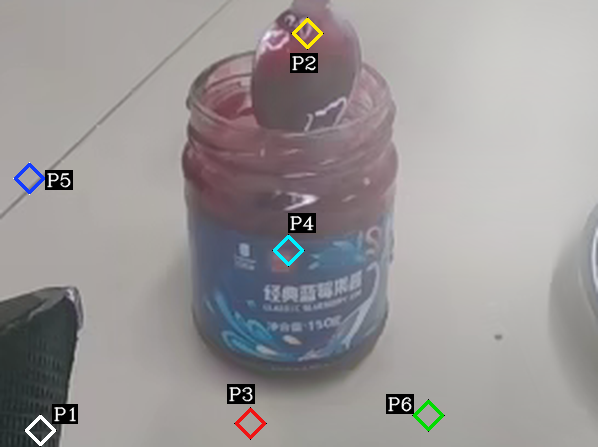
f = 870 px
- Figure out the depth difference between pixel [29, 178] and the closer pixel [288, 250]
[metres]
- 0.109 meters
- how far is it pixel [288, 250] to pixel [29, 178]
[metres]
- 0.148 meters
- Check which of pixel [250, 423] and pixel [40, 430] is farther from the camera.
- Pixel [250, 423]
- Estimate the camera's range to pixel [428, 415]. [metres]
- 0.238 meters
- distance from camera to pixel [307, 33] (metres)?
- 0.211 meters
